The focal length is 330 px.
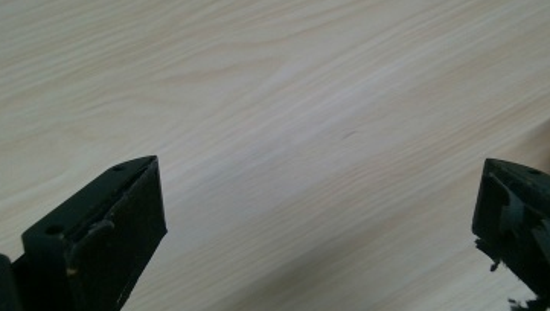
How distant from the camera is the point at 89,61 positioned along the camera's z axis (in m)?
0.199

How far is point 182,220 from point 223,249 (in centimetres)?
2.6

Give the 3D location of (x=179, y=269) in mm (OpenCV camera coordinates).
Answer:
(-43, 51, 152)

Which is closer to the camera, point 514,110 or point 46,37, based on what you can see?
point 514,110

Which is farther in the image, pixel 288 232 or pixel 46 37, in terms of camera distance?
pixel 46 37

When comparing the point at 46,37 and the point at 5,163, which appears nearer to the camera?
the point at 5,163

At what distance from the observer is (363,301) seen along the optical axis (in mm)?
140

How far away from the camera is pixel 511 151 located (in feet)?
0.529

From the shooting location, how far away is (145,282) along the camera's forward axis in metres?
0.149

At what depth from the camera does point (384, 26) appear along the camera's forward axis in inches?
7.75

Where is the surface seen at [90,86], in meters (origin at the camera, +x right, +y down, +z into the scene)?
(-0.105, -0.040, 0.192)

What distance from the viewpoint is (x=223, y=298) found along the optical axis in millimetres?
144

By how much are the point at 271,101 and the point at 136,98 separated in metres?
0.076

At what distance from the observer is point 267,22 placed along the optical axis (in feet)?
0.666

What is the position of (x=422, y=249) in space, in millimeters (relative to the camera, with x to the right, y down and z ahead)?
(67, 42, 146)

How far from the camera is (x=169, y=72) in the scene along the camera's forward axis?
19.2 centimetres

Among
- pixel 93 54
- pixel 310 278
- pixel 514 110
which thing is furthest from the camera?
pixel 93 54

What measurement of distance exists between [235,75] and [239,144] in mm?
43

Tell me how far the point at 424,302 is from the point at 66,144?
193 mm

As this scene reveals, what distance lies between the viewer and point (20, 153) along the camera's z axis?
7.14 inches

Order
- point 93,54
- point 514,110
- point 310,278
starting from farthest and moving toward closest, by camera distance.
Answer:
point 93,54, point 514,110, point 310,278

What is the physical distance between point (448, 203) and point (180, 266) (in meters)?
0.128

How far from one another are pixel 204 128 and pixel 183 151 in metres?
0.016
